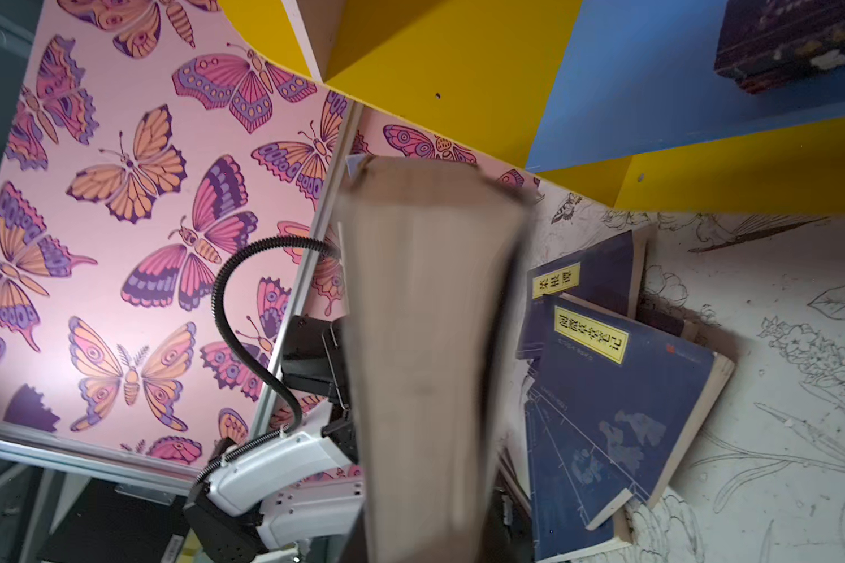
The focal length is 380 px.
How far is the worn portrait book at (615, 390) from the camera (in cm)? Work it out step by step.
Real size ≈ 17.5 cm
Opposite edges: (543, 349), (694, 435)
Size in pixels = √((694 − 543)² + (435 − 349)²) = 174 px
Depth = focal length × real size ÷ size in pixels = 380 × 17.5 ÷ 174 = 38.2 cm
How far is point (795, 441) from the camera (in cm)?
25.7
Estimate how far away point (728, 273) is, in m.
0.334
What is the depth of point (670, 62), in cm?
26.9
